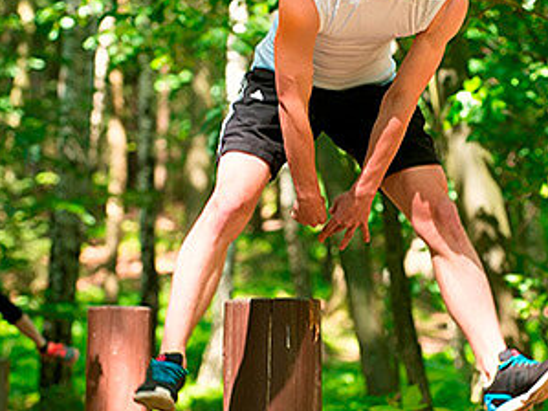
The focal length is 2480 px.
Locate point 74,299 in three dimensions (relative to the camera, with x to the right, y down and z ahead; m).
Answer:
(-2.22, 1.05, 27.81)

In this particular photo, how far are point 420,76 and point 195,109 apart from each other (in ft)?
137

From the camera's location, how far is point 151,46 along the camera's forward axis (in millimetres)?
23702

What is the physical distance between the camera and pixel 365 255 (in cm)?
2186

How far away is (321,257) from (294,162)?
133 feet

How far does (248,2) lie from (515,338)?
12.3 feet

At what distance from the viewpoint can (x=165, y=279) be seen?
2148 inches

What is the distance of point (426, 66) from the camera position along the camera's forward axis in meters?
9.78

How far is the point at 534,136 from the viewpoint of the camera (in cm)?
2225

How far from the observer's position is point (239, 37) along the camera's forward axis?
71.8ft

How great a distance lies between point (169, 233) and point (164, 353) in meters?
56.3

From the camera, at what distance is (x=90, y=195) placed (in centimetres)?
2745

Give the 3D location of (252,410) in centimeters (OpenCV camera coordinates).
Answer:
(-9, 86, 1041)

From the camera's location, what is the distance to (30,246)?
55693mm

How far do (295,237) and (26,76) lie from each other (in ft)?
79.2

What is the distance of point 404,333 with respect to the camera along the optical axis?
66.3 feet

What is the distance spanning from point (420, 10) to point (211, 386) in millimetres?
22629

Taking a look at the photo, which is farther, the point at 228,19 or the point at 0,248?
the point at 0,248

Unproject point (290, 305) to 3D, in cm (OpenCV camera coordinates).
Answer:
(7, 42, 1045)
